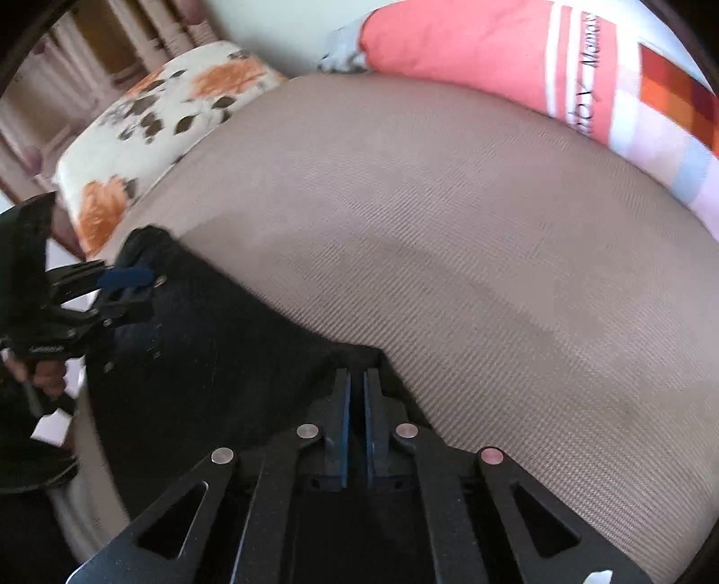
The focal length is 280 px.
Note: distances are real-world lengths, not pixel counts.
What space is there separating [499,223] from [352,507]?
0.628 ft

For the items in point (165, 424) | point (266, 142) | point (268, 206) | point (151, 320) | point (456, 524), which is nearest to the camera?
point (456, 524)

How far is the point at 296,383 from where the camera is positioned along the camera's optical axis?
0.464ft

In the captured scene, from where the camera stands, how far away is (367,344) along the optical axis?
0.16 meters

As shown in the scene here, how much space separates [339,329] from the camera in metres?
0.17

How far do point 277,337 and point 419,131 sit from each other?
0.23 meters

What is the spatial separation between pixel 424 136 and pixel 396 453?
0.27 metres

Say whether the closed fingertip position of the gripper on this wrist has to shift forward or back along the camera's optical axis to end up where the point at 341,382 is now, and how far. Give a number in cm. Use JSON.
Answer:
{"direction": "back", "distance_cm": 2.6}

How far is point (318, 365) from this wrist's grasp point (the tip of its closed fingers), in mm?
25

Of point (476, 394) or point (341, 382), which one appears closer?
point (341, 382)

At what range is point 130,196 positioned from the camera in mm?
382

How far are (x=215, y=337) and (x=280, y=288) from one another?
57 millimetres

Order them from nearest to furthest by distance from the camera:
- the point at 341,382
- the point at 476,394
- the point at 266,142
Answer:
the point at 341,382 < the point at 476,394 < the point at 266,142

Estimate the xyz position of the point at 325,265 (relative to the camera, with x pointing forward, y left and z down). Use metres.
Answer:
(0.189, 0.022, -0.027)

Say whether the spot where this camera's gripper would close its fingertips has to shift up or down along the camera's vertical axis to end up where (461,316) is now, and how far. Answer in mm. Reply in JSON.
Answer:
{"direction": "up", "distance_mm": 30}

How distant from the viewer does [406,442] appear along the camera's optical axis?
71 mm

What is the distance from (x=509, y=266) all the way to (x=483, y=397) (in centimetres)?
8.2

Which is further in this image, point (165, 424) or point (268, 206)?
point (268, 206)

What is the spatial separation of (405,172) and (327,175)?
0.235 feet

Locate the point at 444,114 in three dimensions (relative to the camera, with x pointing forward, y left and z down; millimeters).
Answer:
(243, -97, -210)

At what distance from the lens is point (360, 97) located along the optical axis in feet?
1.02

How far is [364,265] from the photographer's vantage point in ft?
0.59

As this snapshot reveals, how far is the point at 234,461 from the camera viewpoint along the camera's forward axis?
0.203 feet

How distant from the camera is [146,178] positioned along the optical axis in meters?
0.39

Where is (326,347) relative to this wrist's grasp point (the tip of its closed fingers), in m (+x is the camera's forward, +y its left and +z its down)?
(0.017, 0.017, -0.014)

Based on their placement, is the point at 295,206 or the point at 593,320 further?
the point at 295,206

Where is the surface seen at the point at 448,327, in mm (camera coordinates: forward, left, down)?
(148, -51, 13)
